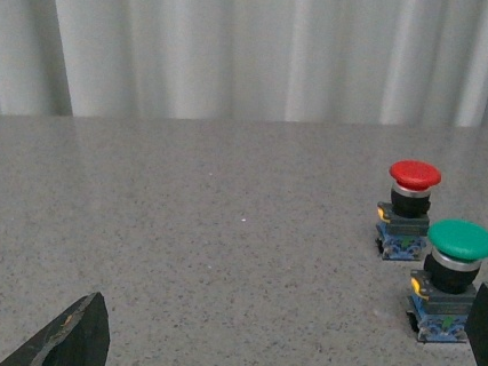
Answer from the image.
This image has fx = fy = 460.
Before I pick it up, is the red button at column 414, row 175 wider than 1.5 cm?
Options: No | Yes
Yes

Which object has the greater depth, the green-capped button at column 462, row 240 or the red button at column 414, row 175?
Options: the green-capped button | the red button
the red button

